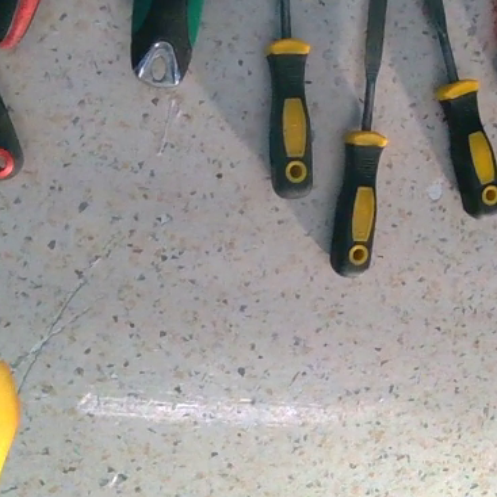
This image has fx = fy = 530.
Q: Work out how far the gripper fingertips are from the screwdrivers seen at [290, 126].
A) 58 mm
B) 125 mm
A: B
